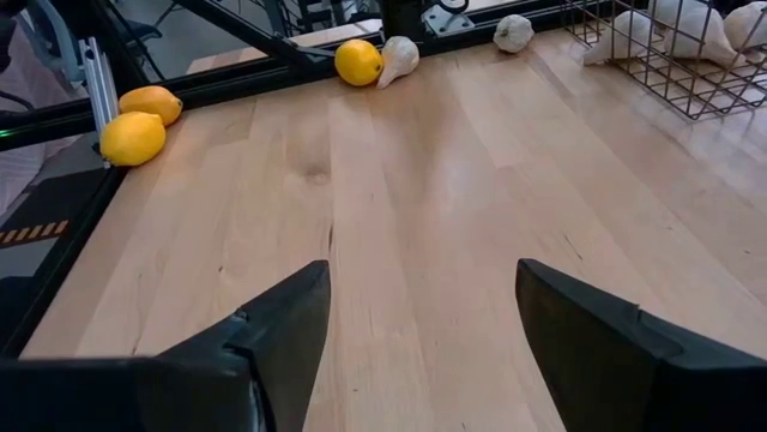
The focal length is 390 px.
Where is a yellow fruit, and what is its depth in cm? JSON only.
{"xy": [357, 55], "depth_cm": 45.2}
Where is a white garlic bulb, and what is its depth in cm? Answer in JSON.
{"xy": [400, 49], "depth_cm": 45.2}
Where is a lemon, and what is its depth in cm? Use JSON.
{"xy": [150, 100], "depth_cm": 45.4}
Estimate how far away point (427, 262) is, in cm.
26.8
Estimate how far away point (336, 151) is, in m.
0.38
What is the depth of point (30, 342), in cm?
27.5
